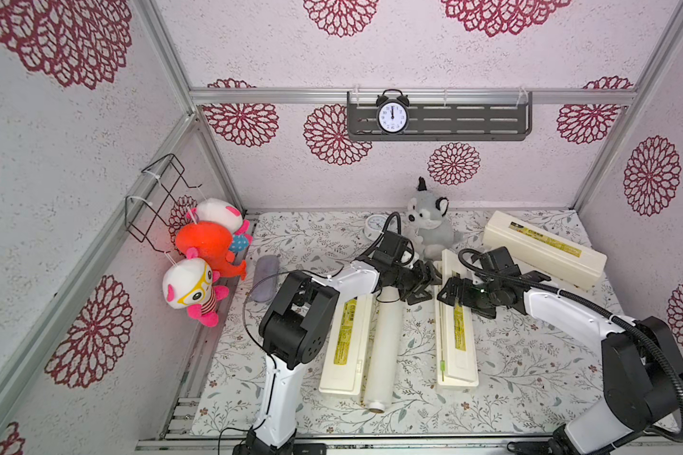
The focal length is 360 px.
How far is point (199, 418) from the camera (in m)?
0.82
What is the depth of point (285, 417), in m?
0.63
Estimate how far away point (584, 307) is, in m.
0.55
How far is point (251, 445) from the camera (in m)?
0.66
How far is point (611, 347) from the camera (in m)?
0.46
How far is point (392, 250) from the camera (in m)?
0.81
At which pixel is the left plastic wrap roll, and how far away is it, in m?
(383, 355), 0.873 m
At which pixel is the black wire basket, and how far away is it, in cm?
(150, 214), 77.4 cm
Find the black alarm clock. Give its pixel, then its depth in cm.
(392, 115), 91.7 cm
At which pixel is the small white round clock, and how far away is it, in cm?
(375, 223), 115.7 cm
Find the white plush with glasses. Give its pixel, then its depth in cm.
(189, 282), 81.4 cm
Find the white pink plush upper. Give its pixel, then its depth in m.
(221, 212), 0.961 m
